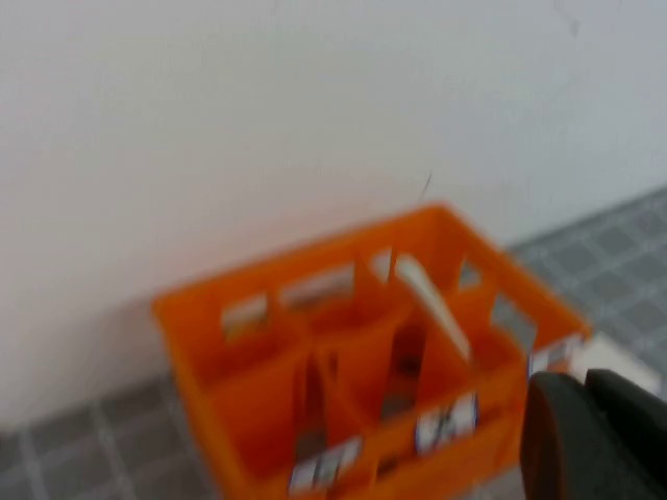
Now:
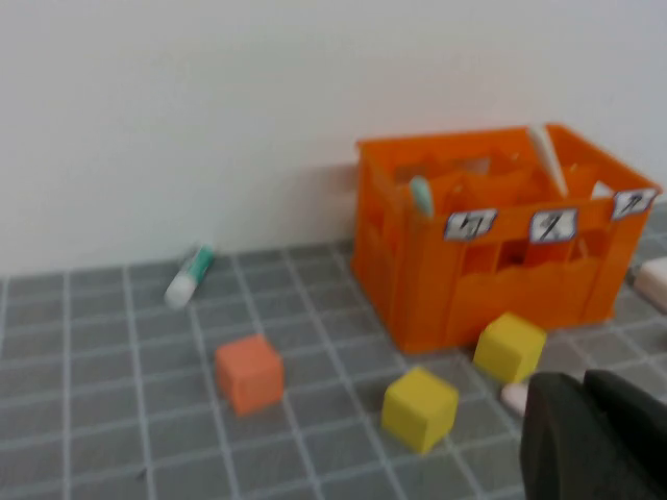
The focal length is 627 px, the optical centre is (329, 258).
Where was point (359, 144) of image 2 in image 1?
[155, 306]
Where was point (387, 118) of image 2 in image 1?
[205, 231]
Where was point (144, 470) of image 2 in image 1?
out of view
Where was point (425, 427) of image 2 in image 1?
out of view
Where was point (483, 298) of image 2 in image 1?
out of view
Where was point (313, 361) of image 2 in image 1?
out of view
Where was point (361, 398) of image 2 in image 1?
out of view
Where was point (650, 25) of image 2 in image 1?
[545, 40]
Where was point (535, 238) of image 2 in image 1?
[420, 446]
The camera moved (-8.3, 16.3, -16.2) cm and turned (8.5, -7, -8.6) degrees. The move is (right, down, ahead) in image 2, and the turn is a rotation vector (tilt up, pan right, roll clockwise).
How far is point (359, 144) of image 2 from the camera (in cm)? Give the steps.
In image 1: (155, 306)
Lens distortion: small
Without the rotation = (155, 306) rotated by (-8.5, 7, 8.6) degrees = (220, 378)
Parallax in y = 378 − 144 = 234 px
Pixels from centre = 378 − 258 = 120 px
Depth = (focal length × move down − pixels from centre × move ahead) ÷ parallax = (627 × 16.3 − 120 × (-16.2)) ÷ 234 = (10220.1 − (-1944)) ÷ 234 = 12164.1 ÷ 234 = 52.0 cm
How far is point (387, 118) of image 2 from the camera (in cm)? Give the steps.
In image 1: (205, 231)
Lens distortion: small
Without the rotation = (205, 231) rotated by (-8.5, 7, 8.6) degrees = (281, 311)
Parallax in y = 311 − 118 = 193 px
Pixels from centre = 311 − 258 = 53 px
Depth = (focal length × move down − pixels from centre × move ahead) ÷ parallax = (627 × 16.3 − 53 × (-16.2)) ÷ 193 = (10220.1 − (-858.6)) ÷ 193 = 11078.7 ÷ 193 = 57.4 cm
